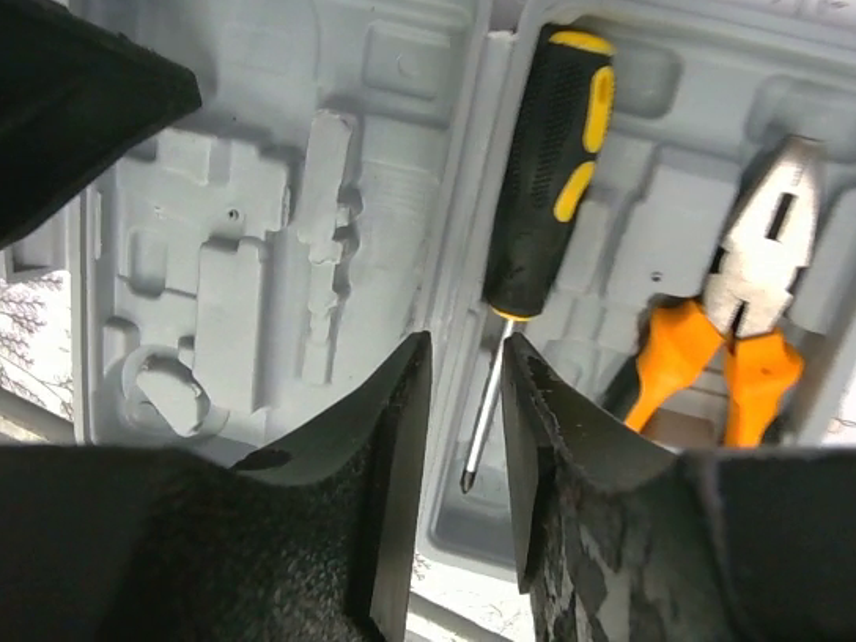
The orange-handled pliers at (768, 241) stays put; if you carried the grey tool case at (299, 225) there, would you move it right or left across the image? right
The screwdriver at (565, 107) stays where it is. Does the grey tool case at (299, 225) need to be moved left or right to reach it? right
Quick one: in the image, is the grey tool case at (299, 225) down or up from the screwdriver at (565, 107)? down
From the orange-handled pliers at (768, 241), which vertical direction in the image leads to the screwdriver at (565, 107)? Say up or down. up
